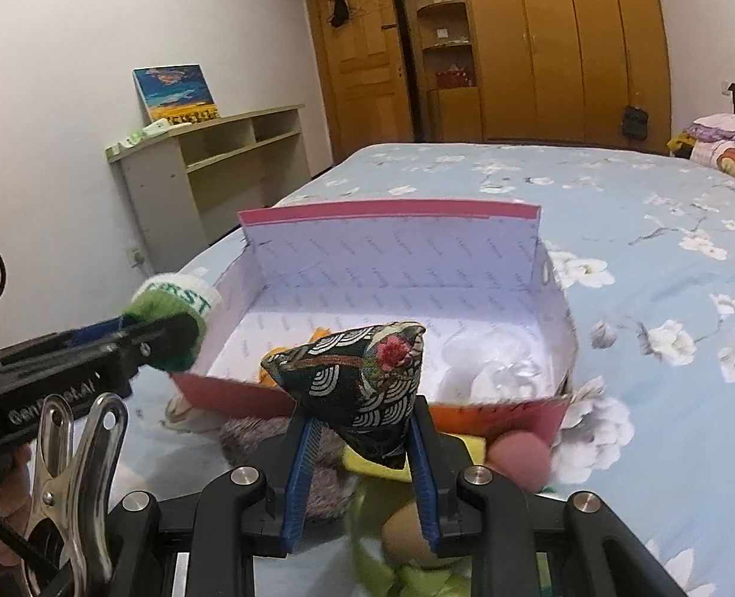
measured depth of the black patterned pouch (centimetres) ... 10
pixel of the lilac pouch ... not in frame
foreground pick, the surface at 392,260 vs the surface at 497,47 ... surface at 392,260
